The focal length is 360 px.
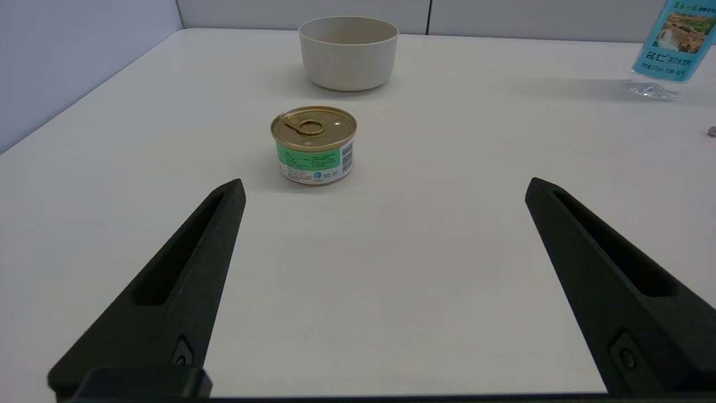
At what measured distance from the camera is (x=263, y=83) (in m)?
0.440

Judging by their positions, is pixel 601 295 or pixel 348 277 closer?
pixel 601 295

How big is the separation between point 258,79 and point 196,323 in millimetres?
423

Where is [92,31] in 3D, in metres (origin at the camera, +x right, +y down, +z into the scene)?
(-0.313, -0.201, 0.411)

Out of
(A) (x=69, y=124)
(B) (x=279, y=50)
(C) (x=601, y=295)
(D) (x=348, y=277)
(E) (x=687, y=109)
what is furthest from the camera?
(B) (x=279, y=50)

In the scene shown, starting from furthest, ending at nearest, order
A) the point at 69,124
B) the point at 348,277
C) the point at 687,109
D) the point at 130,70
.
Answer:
the point at 130,70 > the point at 687,109 > the point at 69,124 > the point at 348,277

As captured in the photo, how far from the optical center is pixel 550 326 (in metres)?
0.201

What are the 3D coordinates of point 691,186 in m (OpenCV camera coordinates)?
(0.275, -0.017, 0.300)

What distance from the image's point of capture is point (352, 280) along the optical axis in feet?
0.731

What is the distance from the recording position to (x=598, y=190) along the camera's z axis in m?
0.294

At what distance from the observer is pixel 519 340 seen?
0.195m

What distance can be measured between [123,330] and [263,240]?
18.2 centimetres

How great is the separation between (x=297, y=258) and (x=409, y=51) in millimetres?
422

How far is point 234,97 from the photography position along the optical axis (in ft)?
1.341

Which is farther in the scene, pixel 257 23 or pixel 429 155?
pixel 257 23

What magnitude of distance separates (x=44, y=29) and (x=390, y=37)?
354 millimetres

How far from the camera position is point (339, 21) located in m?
0.453

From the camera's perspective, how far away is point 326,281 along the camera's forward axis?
222 millimetres

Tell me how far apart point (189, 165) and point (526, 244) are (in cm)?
27.6

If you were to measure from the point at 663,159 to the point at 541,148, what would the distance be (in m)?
0.110

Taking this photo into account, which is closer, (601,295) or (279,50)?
(601,295)

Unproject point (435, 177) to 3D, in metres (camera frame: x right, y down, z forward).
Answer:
(0.060, -0.024, 0.303)

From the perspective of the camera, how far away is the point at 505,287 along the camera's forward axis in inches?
8.68
